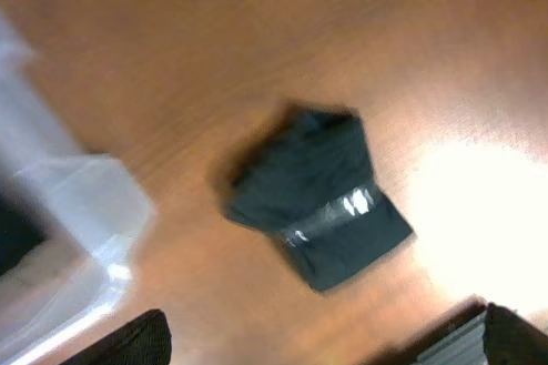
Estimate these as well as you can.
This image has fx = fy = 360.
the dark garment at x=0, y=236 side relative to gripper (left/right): left
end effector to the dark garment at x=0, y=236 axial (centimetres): 20.0
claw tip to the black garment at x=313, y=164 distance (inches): 9.8
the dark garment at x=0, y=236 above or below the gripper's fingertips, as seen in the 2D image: above
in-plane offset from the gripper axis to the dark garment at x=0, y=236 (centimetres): left: 27.8 and down: 9.2
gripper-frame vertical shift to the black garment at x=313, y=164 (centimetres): down: 3.9
